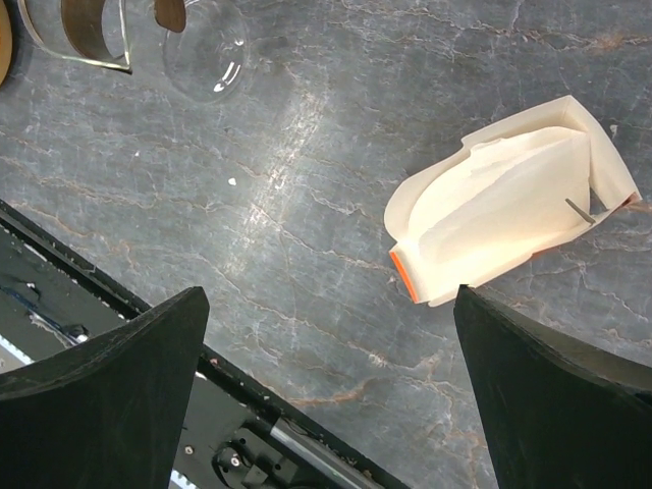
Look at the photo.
nearest to cam (the spot at x=267, y=469|the spot at x=382, y=57) ... The spot at x=382, y=57.
distance the spot at x=406, y=437 to the spot at x=415, y=274 ... 14.7 cm.
the spot at x=415, y=274 depth estimate ... 33.5 cm.
the spot at x=406, y=437 or the spot at x=444, y=163 in front ... The spot at x=444, y=163.
the spot at x=442, y=39 z distance from camera ... 31.1 cm.
the spot at x=180, y=125 distance from viewpoint ... 38.5 cm.
est. distance the spot at x=382, y=57 to the spot at x=442, y=39 ... 4.4 cm.
